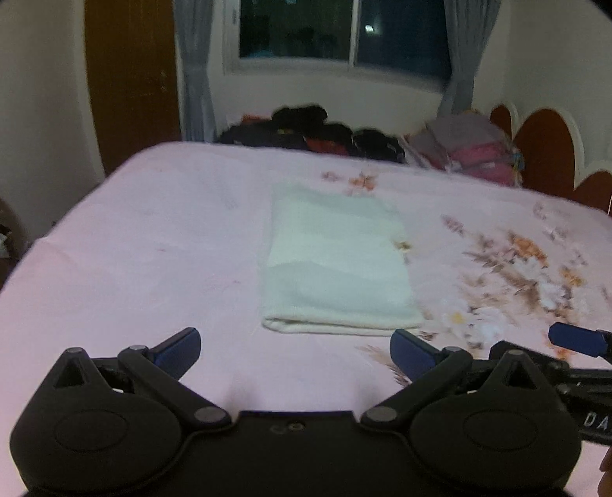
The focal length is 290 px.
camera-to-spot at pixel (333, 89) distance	6.0 ft.
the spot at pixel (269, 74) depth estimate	5.8 ft.
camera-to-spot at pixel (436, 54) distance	5.4 ft.
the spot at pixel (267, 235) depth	1.5 ft.
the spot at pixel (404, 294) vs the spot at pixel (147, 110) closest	The spot at pixel (404, 294).
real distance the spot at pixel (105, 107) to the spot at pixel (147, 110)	1.5 ft.
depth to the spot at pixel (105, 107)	5.8 ft.
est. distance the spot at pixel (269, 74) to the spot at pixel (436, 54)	4.1 ft.
